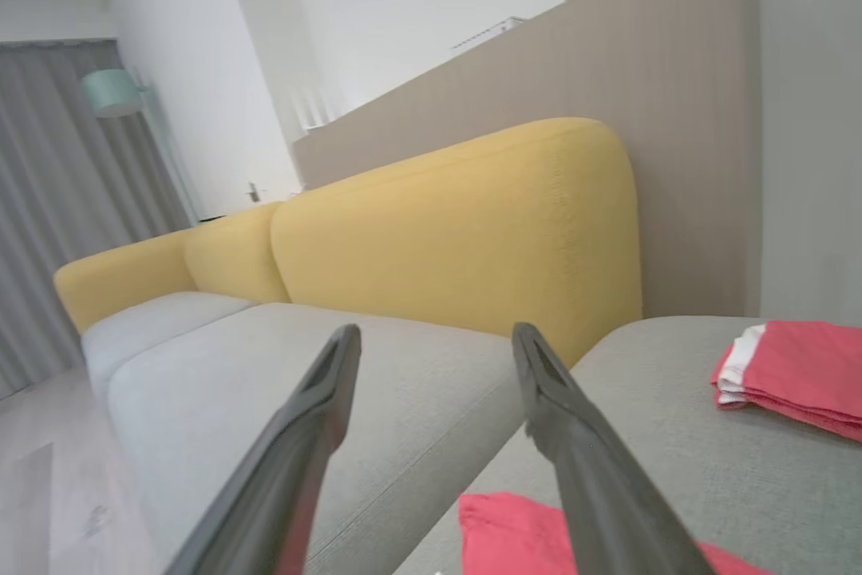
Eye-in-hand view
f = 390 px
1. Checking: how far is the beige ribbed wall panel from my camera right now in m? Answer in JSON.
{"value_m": 0.69}
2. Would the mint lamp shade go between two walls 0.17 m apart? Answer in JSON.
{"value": false}
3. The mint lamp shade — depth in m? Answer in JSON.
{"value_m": 2.19}
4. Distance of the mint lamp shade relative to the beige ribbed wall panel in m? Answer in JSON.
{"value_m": 2.83}
